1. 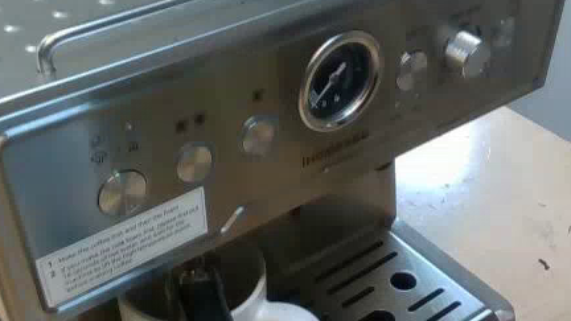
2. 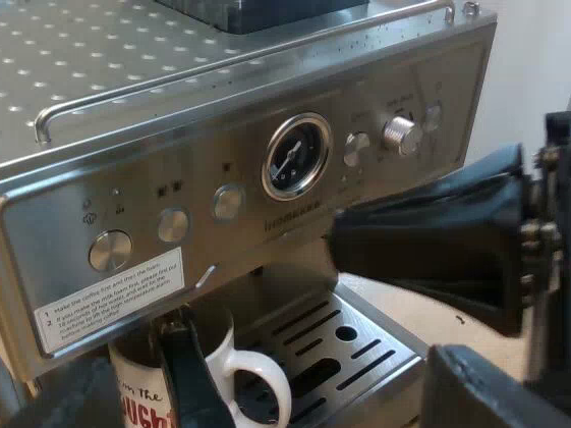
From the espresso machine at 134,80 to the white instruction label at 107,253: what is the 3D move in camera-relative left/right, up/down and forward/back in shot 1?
1.8 centimetres left, 5.9 centimetres down, 3.5 centimetres forward
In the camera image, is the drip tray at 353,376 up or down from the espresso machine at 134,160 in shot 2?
down
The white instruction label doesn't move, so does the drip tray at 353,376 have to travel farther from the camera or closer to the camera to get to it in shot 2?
closer
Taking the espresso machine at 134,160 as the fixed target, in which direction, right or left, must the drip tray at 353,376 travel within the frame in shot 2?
left
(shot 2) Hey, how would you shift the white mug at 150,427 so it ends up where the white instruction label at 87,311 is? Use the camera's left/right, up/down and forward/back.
0.3 centimetres left, 8.7 centimetres up, 13.9 centimetres back
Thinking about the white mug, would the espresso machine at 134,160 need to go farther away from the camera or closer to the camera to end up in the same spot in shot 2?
farther
